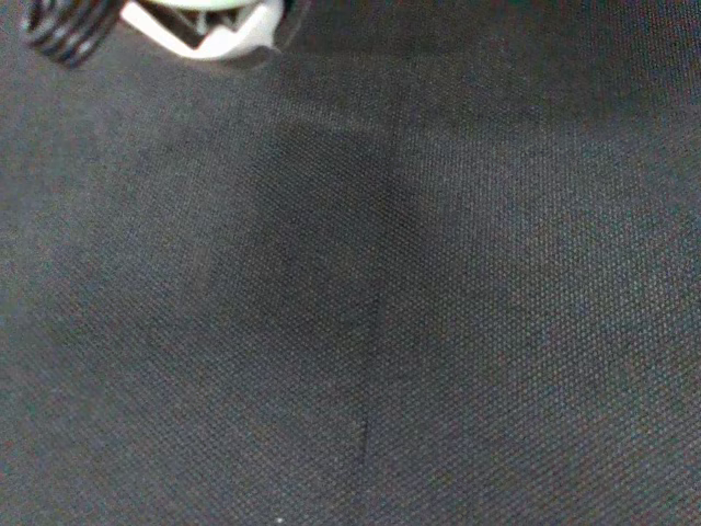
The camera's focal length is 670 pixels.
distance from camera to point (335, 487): 101 millimetres
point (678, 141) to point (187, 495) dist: 104 millimetres
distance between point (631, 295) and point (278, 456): 62 millimetres
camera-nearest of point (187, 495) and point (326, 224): Point (187, 495)
